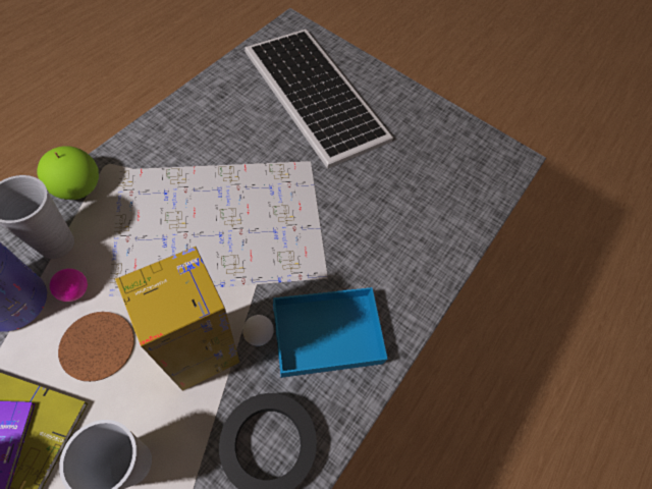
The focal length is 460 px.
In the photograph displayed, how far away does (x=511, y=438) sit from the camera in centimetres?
139.4

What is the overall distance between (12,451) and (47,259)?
246 millimetres

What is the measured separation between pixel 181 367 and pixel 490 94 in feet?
6.642

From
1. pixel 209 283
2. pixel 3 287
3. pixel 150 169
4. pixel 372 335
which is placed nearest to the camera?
pixel 209 283

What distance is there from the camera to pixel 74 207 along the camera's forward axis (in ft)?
2.193

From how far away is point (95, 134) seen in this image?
5.801ft

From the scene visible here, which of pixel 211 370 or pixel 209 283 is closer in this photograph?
pixel 209 283

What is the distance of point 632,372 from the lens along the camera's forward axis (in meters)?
1.533

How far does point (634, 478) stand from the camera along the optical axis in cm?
137.5

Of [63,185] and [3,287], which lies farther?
[63,185]

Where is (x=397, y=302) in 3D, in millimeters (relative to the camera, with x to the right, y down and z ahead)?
(102, 82, 649)

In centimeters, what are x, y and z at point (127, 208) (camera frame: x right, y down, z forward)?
(-29.3, -5.3, 67.5)

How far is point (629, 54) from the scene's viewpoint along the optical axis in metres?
2.340

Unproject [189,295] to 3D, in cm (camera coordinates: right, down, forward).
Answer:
(-12.2, 4.6, 41.0)

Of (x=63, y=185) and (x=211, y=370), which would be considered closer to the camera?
(x=211, y=370)

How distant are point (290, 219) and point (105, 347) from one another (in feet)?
0.998

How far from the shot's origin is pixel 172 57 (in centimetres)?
200.5

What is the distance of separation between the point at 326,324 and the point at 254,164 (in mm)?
288

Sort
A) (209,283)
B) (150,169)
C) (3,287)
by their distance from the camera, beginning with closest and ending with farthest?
(209,283)
(3,287)
(150,169)

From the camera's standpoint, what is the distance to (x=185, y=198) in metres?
0.693

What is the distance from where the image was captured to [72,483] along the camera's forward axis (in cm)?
42.3

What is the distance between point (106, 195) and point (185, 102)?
0.216 meters

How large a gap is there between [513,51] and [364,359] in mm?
2176
